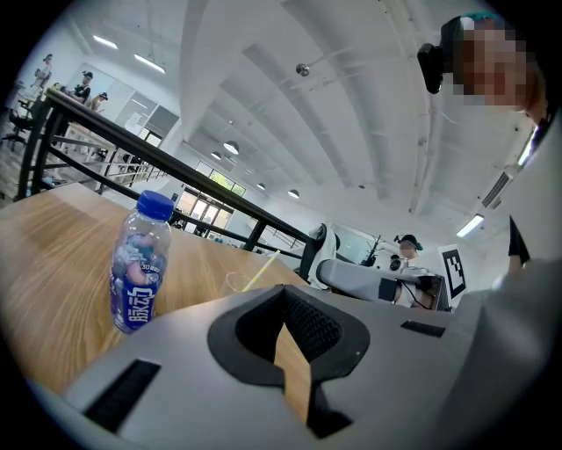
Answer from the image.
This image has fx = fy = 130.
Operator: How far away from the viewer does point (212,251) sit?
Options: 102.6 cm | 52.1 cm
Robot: 52.1 cm
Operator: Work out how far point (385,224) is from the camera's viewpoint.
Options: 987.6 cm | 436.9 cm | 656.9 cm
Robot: 436.9 cm
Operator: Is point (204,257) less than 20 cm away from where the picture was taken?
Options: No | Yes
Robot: No
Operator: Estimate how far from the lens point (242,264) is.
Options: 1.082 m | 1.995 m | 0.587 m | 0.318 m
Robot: 0.587 m
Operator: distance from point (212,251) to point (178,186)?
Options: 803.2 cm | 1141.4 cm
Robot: 803.2 cm
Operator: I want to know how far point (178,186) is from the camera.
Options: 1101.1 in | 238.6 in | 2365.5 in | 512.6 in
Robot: 238.6 in
